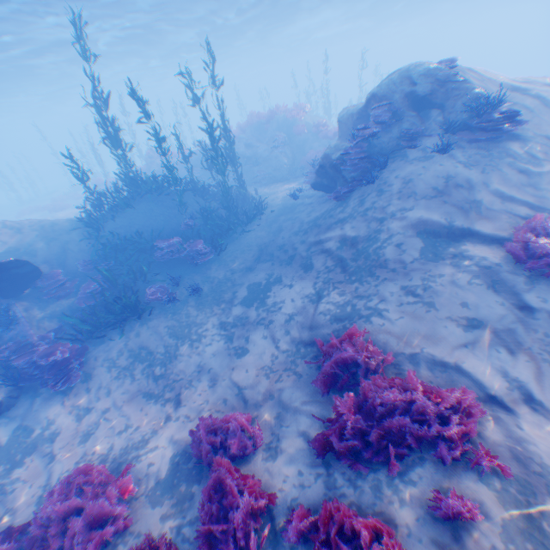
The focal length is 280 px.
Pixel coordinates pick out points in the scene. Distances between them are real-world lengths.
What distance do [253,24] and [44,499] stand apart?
134ft

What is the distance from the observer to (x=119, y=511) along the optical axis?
4781mm

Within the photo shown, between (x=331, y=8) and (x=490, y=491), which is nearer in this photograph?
(x=490, y=491)

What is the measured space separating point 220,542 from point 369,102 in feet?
44.0

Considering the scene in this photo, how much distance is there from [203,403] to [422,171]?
9.10 meters

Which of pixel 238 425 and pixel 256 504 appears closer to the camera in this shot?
pixel 256 504

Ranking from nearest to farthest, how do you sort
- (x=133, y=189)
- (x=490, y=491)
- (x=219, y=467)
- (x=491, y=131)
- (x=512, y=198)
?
(x=490, y=491) < (x=219, y=467) < (x=512, y=198) < (x=491, y=131) < (x=133, y=189)

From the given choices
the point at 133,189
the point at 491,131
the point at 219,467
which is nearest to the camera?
the point at 219,467

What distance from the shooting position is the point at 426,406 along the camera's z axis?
410 cm

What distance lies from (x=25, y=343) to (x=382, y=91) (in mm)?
15026

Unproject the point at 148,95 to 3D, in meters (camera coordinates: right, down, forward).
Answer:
(-29.70, -41.99, 64.44)

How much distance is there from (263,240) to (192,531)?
353 inches

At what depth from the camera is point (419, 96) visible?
9.38 meters

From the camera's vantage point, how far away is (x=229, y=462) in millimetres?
4562

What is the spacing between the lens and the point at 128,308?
388 inches

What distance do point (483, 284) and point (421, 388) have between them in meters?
2.91

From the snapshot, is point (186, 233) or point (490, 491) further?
point (186, 233)

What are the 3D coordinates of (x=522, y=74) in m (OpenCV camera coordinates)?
(56.43, -45.67, 62.59)

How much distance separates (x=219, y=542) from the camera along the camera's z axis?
375 cm

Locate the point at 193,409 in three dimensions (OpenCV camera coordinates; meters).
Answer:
(-2.04, 3.39, 6.92)

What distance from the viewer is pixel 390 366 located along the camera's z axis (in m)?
5.50

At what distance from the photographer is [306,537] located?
3.68m

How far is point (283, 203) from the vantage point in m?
14.4
